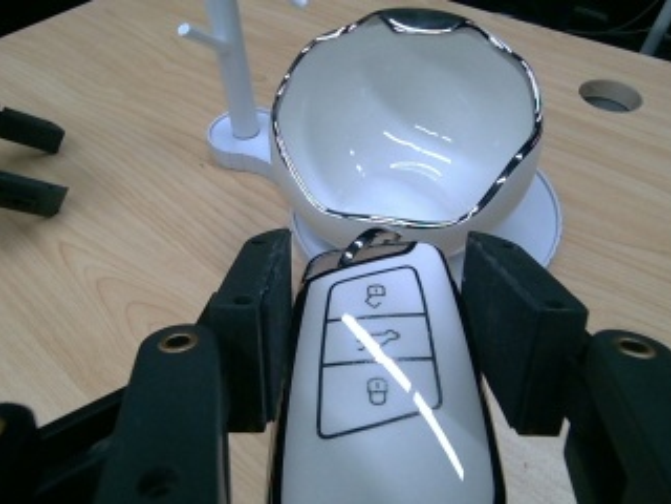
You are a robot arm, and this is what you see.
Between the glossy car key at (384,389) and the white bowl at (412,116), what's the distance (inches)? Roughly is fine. Roughly 9 in.
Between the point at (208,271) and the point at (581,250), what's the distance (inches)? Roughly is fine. Roughly 9 in.
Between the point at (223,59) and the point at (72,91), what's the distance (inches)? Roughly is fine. Roughly 8 in.
